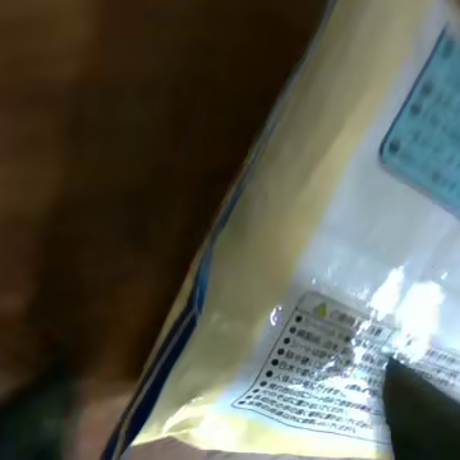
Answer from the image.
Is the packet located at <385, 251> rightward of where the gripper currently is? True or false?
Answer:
true
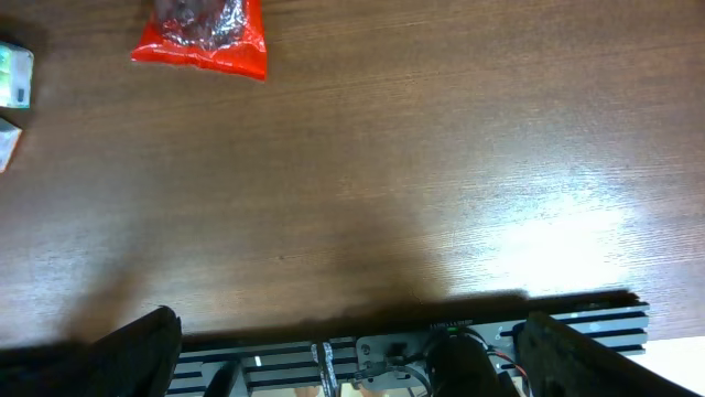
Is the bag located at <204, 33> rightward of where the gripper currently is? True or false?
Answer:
false
